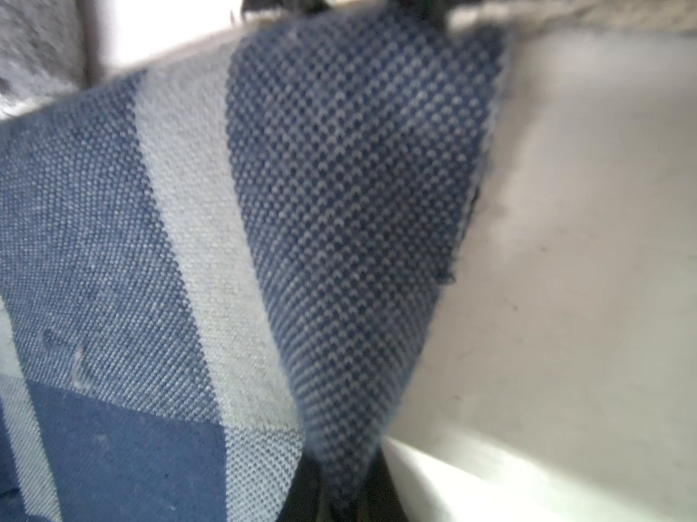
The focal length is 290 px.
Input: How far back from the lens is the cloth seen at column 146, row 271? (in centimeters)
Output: The range from the camera to the cloth seen at column 146, row 271 is 8.0 cm.
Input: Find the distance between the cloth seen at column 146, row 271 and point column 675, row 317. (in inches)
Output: From the cloth seen at column 146, row 271 to point column 675, row 317 it is 5.0 in.
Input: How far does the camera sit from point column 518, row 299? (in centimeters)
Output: Point column 518, row 299 appears at a camera distance of 7.2 cm.
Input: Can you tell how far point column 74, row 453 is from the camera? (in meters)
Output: Looking through the camera, point column 74, row 453 is about 0.121 m away.
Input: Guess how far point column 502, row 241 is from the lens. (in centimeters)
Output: Seen from the camera, point column 502, row 241 lies at a depth of 7.0 cm.
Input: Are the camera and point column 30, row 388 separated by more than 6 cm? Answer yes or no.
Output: yes
